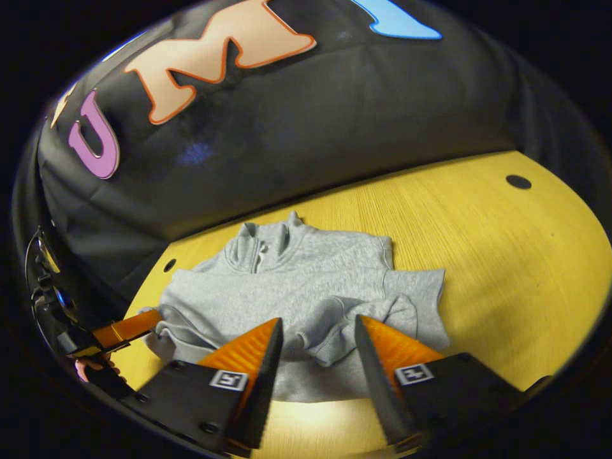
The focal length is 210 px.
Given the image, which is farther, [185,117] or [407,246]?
[185,117]

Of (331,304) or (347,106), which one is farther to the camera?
(347,106)

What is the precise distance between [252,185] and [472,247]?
39.6 cm

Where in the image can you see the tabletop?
(512, 254)

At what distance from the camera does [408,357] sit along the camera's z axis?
0.072 m

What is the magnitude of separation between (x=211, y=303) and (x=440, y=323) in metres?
0.282

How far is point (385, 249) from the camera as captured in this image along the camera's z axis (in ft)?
0.700

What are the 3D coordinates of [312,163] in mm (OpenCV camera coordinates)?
(12, -141, 367)

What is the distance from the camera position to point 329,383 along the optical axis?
0.375 feet

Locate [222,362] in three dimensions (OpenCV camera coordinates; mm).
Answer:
(-43, 75, 76)

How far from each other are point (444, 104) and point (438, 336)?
42.4 cm

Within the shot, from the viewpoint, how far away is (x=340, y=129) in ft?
1.050

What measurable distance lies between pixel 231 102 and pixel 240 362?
0.415 m

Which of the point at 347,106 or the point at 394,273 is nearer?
the point at 394,273

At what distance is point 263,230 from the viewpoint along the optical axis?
0.366 metres

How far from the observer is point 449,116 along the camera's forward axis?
0.867 feet

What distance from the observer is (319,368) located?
128 mm

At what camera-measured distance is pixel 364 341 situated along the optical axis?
104 millimetres
